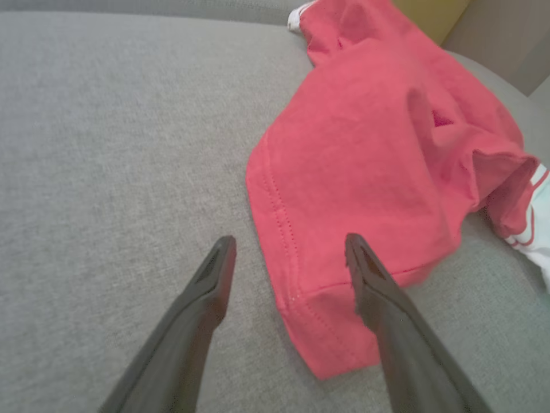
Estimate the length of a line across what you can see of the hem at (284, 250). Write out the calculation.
Real size ~ 11.3 cm
Edges: (248, 159), (334, 375)
Apparent size = sqrt((334 - 248)**2 + (375 - 159)**2) = 232 px
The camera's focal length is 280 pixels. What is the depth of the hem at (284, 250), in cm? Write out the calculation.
Depth = focal length * real size / apparent size = 280 * 11.3 / 232 = 13.6 cm
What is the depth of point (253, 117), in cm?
19.8
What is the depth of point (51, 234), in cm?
11.8
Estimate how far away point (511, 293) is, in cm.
19.0
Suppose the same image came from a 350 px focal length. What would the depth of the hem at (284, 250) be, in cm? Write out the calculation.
Depth = focal length * real size / apparent size = 350 * 11.3 / 232 = 17.0 cm
